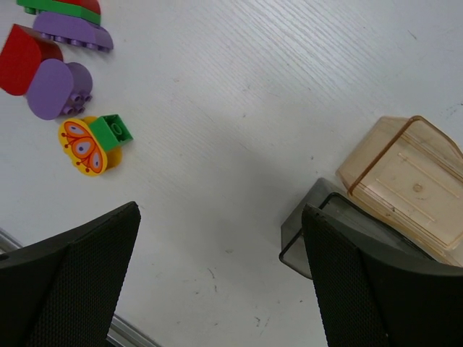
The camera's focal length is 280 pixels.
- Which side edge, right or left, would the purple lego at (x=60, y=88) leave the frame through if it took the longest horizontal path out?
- right
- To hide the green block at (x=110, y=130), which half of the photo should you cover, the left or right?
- left
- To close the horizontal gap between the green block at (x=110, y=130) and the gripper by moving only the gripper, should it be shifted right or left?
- left
